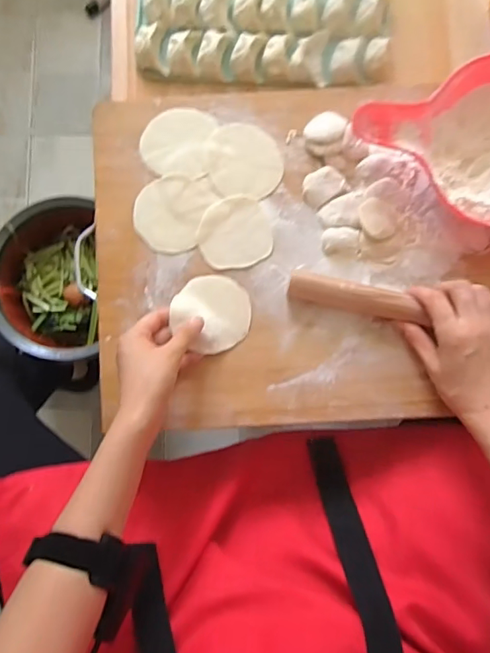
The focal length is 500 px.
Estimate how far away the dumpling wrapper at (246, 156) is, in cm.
52.0
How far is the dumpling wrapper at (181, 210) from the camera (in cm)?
51.5
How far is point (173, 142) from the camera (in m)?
0.52
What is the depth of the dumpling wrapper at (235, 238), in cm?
51.3
